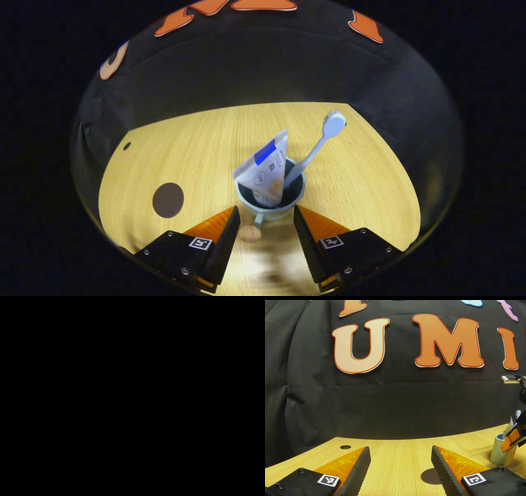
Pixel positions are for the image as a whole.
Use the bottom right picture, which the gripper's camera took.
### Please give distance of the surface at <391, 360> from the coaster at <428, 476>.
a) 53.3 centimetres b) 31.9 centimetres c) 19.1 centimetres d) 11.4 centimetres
a

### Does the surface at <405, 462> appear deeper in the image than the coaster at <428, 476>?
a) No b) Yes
b

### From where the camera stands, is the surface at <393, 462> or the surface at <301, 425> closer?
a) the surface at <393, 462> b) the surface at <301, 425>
a

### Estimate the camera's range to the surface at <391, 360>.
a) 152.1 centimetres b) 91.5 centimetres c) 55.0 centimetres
c

